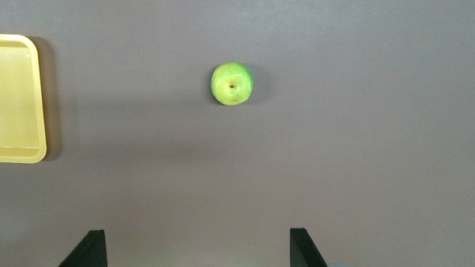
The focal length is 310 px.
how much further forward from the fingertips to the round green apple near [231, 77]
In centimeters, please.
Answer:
42
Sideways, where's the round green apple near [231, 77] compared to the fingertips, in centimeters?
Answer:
right: 4
